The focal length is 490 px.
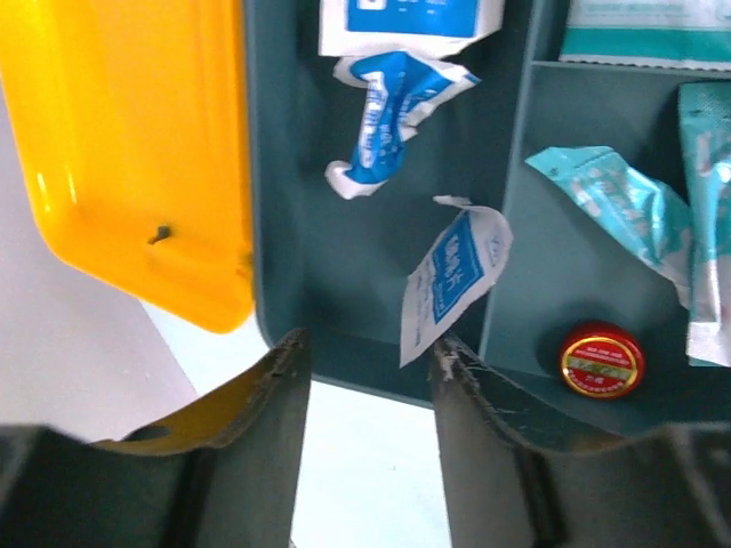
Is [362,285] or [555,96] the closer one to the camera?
[555,96]

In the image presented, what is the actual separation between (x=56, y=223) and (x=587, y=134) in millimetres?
256

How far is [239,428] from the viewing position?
0.085 m

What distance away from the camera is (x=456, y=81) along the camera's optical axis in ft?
0.440

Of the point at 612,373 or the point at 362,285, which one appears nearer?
the point at 612,373

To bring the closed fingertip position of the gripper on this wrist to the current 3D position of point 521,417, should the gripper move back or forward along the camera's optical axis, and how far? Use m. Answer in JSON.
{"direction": "back", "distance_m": 0.068}

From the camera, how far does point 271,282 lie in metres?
0.171

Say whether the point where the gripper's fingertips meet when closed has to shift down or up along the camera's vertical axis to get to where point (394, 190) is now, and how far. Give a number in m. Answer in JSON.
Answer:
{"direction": "up", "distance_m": 0.047}

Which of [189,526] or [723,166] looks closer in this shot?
[189,526]

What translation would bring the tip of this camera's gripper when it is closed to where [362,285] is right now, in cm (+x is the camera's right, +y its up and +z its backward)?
(-0.2, 1.5, -3.5)

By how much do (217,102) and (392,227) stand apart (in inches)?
3.38

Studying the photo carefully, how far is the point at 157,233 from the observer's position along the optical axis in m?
0.237

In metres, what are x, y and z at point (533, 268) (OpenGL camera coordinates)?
(0.055, 0.002, -0.159)

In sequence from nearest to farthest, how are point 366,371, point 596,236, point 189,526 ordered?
1. point 189,526
2. point 596,236
3. point 366,371

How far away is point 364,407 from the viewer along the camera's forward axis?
34.1 centimetres

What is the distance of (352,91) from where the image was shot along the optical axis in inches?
6.18

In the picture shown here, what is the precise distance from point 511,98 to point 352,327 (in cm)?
10.0

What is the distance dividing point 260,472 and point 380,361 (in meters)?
0.081

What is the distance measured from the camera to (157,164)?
227 mm

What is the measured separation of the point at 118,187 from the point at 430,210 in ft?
0.551

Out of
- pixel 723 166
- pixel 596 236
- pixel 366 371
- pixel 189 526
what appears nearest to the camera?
pixel 189 526

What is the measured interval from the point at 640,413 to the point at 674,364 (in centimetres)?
1.9

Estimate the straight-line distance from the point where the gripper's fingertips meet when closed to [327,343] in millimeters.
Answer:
42

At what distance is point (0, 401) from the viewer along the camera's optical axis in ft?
1.045

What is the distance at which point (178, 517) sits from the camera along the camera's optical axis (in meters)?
0.061

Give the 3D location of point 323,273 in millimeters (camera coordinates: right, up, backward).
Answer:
(-16, 0, -187)

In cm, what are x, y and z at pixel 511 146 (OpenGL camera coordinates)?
(3.9, 3.4, -13.1)
